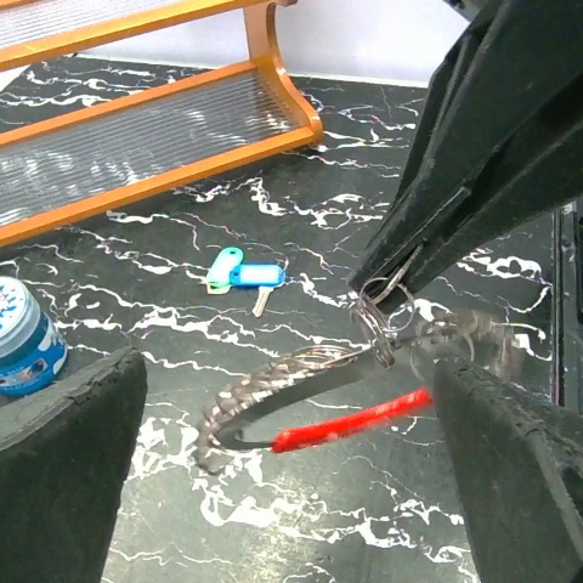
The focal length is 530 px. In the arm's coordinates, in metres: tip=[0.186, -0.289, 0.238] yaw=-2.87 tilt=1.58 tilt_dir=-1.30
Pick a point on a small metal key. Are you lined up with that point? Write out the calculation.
Small metal key: pixel (265, 288)
Where the gripper would land if lowered straight down: (316, 559)
Offset right in the image ≈ -0.038 m
Offset up in the image ≈ 0.214 m
Image right, in the arm's axes = (cos(yaw), sin(yaw)) = (cos(-2.87), sin(-2.87)) = (-0.963, -0.268)
Image up, in the arm's axes = (-sin(yaw), cos(yaw)) = (0.268, -0.963)
Move = offset right · image right + offset up · image up = -0.038 · (-0.963, -0.268) + 0.214 · (0.268, -0.963) = (0.094, -0.196) m
New position = tip + move = (0.186, -0.289) + (0.094, -0.196) = (0.280, -0.485) m
Length of the move = √(0.094² + (-0.196)²) = 0.217 m
Lined up (within 0.02 m)? 0.217 ≥ 0.02, so no
